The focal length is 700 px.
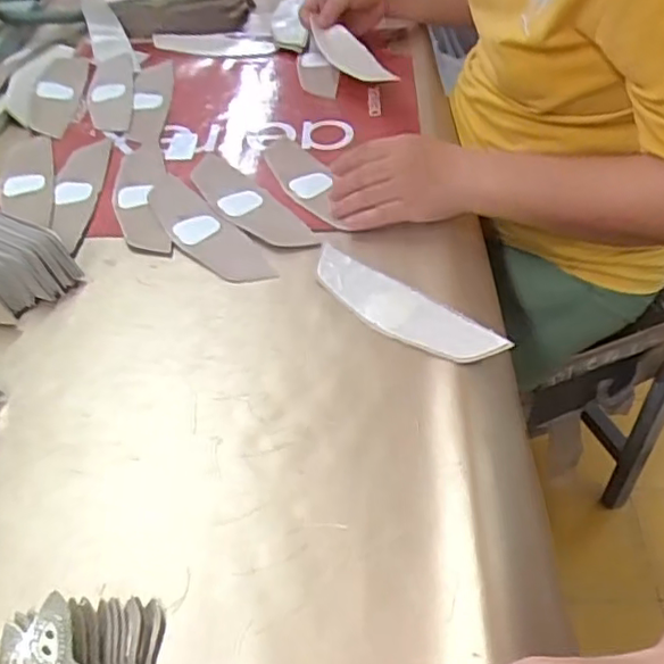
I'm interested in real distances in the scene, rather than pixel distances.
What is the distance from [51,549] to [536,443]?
0.764m

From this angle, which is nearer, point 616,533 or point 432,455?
point 432,455

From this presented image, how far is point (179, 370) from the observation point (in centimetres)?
51.0

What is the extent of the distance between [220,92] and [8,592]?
60.0 cm

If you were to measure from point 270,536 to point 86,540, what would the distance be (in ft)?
0.363

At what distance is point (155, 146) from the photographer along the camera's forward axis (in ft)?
2.370

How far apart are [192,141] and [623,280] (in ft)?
1.553

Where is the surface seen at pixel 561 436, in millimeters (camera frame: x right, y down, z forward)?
(332, 151, 1010)

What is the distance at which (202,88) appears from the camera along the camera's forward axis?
2.704 ft

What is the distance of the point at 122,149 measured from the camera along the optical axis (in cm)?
72.8

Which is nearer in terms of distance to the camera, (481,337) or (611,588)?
(481,337)

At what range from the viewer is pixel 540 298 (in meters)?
0.711

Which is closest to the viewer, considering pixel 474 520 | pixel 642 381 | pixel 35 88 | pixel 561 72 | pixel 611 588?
pixel 474 520

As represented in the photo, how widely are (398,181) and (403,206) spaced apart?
0.075 feet

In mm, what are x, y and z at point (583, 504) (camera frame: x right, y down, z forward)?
(432, 296, 1195)

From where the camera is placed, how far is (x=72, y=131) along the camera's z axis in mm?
759

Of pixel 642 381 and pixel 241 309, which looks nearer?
pixel 241 309

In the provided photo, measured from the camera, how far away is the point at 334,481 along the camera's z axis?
0.443 m

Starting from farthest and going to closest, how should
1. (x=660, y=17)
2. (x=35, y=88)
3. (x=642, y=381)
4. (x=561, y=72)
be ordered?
(x=642, y=381) > (x=35, y=88) > (x=561, y=72) > (x=660, y=17)

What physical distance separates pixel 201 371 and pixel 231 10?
0.615 metres

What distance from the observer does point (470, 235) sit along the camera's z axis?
2.007ft

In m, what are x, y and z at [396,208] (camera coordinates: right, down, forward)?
(0.054, -0.104, 0.587)

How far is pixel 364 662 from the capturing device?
368 millimetres
